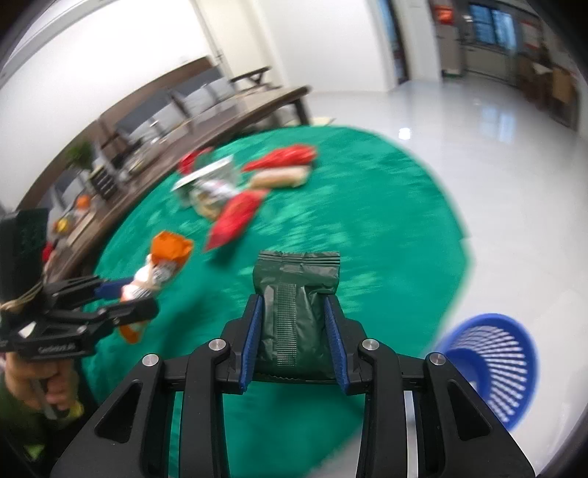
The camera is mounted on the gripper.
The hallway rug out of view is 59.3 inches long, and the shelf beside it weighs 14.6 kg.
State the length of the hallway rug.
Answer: The hallway rug is 59.3 inches long.
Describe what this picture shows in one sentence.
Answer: A gripper holds a dark green packet above a green-covered table with several colourful packets on it, while another gripper at the left holds an orange and white packet and a blue basket sits on the pale floor.
Of the dark green pouch at (294, 302) and the surface at (359, 218), is the latter farther from the camera?
Answer: yes
From where this photo was taken, how far away is the red bag at (235, 221)?
Answer: approximately 25.8 centimeters
Figure out whether the spot at (205, 173) or the long wooden table at (220, 121) is nearer the camera.
Answer: the spot at (205, 173)
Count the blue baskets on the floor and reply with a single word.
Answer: One
Estimate how far the long wooden table at (220, 121) lies from the dark green pouch at (294, 302) in the physical scene.
Answer: approximately 81.0 centimeters
